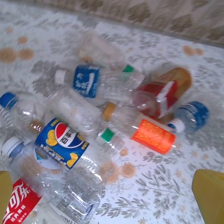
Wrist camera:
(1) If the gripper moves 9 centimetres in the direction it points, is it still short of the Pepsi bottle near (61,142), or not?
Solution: Yes.
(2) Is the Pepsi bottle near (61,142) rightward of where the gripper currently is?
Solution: No.
